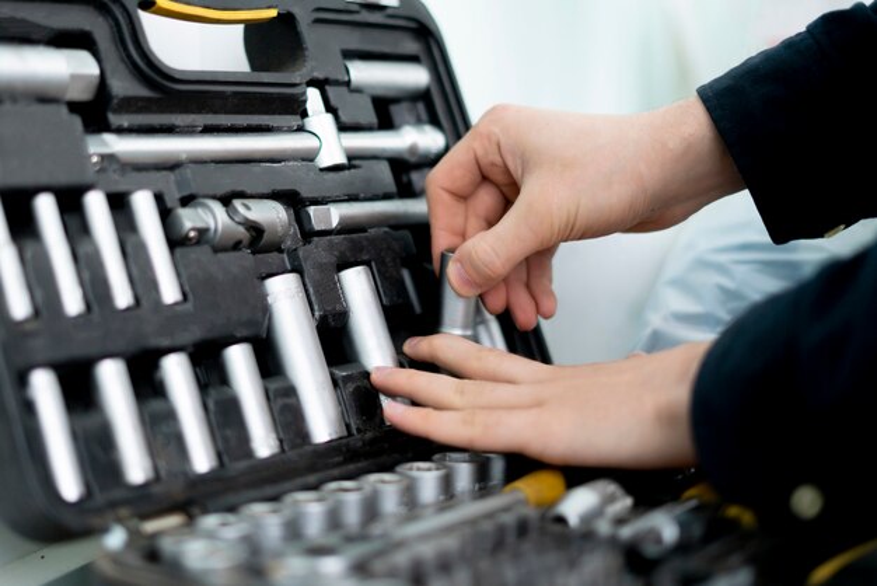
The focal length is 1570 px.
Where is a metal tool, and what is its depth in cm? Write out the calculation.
Position in the image: (268, 147)
Endpoints: (88, 150), (444, 142)
Size in the image = √((444 - 88)² + (150 - 142)²) = 356 px
True size ≈ 21.2 cm
Depth = focal length · true size / size in the image = 1570 · 21.2 / 356 = 93.5 cm
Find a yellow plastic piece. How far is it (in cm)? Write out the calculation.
Position in the image: (540, 487)
Endpoints: (503, 488), (565, 487)
Size in the image = √((565 - 503)² + (488 - 487)²) = 62 px
True size ≈ 3.2 cm
Depth = focal length · true size / size in the image = 1570 · 3.2 / 62 = 81.0 cm
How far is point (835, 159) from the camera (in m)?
0.985
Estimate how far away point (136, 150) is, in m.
0.881
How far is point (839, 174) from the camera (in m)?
0.990
